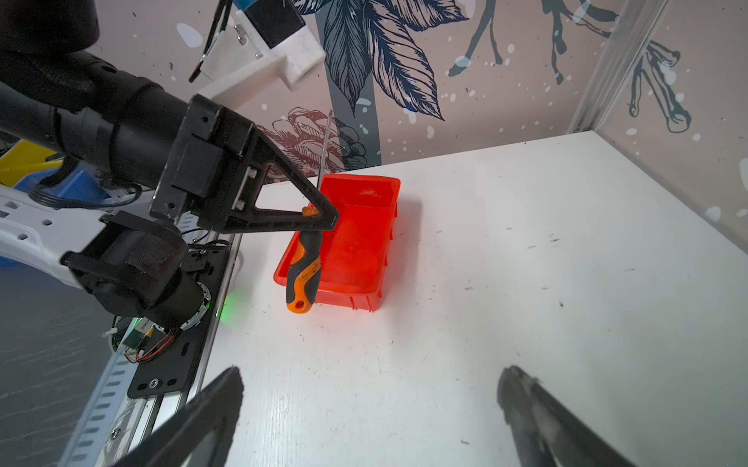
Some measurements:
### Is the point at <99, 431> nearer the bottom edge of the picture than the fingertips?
yes

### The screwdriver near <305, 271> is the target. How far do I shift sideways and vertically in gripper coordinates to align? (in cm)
4.9 centimeters left, 2.9 centimeters down

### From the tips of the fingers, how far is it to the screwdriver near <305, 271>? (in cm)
11.8 centimeters

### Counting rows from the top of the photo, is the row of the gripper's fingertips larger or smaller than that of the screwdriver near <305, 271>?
larger

